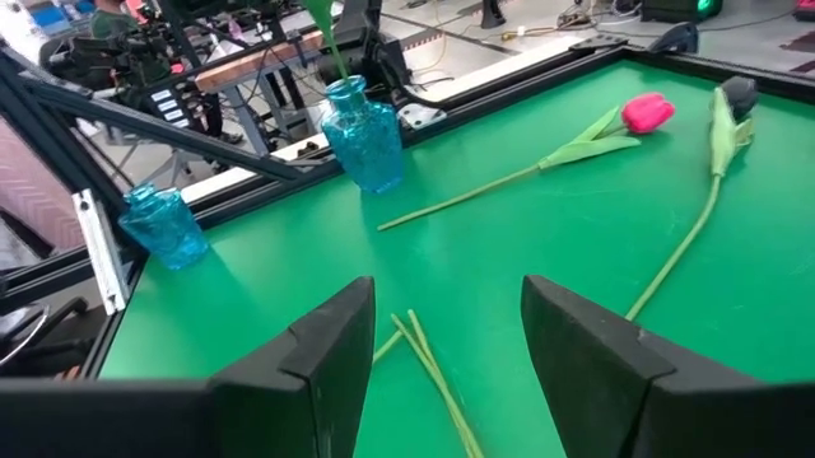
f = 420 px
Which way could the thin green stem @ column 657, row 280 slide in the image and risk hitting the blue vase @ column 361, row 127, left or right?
left
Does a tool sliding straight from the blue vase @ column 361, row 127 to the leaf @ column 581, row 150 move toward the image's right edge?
yes
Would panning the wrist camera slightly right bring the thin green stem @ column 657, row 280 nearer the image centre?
yes
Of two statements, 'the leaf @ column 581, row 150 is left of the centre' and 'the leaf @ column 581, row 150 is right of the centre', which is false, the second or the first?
the first
